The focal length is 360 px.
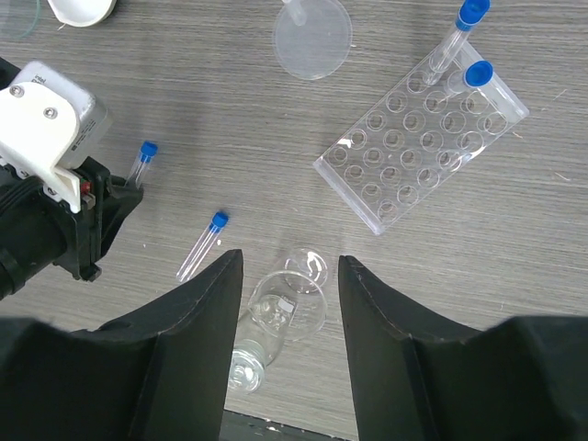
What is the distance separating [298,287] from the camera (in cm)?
33.7

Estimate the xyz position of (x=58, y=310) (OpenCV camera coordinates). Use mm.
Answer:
(-267, 101, 401)

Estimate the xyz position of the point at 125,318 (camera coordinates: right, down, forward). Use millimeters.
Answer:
(-39, 22, 82)

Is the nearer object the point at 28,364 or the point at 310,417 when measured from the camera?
the point at 28,364

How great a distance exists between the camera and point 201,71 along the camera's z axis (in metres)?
0.306

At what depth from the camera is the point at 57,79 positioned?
0.177 metres

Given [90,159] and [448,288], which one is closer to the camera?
[90,159]

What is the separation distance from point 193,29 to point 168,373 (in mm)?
307

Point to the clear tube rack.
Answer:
[418, 147]

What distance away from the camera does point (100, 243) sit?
26.6cm

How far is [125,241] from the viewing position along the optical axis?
362 mm

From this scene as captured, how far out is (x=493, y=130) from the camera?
0.274 m

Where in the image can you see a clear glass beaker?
(292, 303)

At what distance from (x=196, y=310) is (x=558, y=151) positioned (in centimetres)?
29.8

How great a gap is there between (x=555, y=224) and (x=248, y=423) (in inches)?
13.86

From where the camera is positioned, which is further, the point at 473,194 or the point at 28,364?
the point at 473,194

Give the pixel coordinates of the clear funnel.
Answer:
(312, 37)

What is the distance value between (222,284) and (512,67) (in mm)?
272

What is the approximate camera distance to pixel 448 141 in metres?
0.282

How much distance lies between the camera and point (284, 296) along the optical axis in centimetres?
34.2
